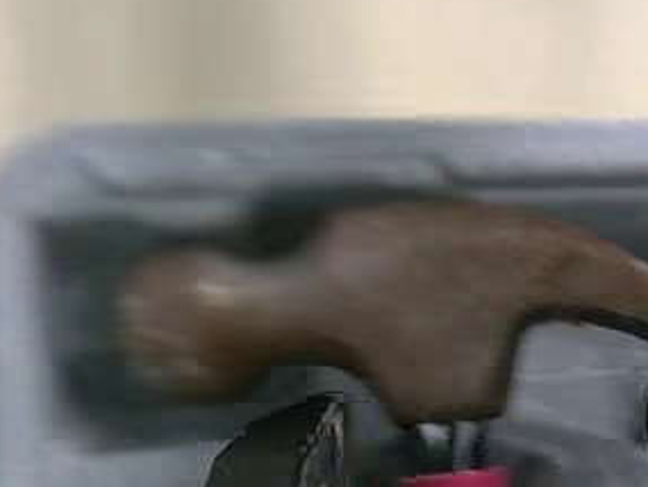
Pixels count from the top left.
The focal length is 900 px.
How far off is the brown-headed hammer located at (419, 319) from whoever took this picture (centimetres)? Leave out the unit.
10.2
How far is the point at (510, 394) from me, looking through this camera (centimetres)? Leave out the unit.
10.1
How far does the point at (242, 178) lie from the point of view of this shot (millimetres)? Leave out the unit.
113
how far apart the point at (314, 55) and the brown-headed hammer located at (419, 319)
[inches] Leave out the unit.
2.3
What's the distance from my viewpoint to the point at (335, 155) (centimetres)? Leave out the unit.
11.4
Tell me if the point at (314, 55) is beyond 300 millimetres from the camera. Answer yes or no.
no
